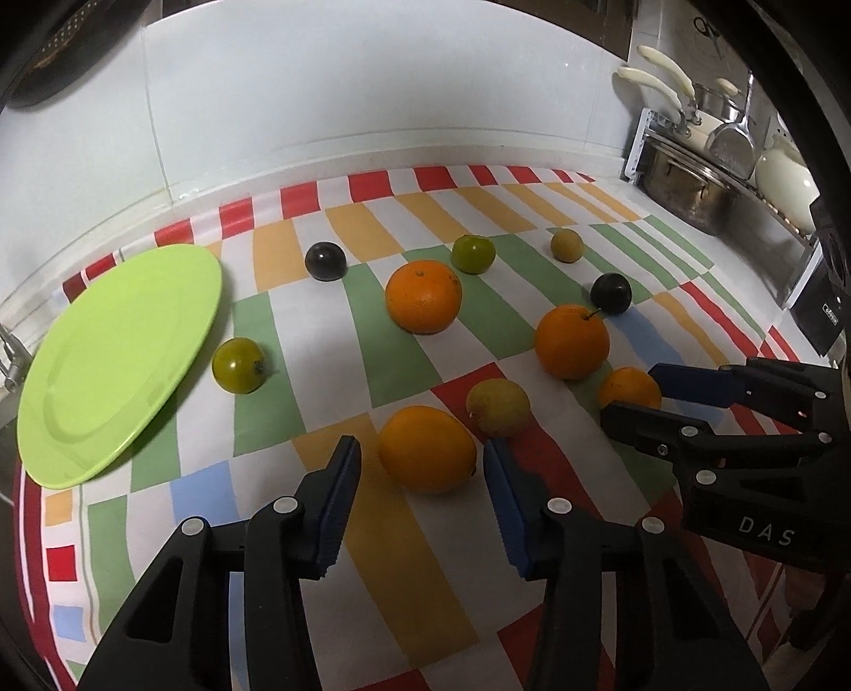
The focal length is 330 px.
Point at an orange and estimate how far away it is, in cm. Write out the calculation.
Location: (424, 291)
Endpoints: (385, 297), (461, 297)
Span in the image = 461 - 385 = 76 px
Physical span ≈ 3.9 cm
Distance = focal length * physical span / span in the image = 330 * 3.9 / 76 = 16.9 cm
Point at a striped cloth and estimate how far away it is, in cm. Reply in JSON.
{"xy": [424, 603], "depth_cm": 9.6}
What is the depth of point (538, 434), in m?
0.14
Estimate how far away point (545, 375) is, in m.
0.17
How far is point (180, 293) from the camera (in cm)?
18.4
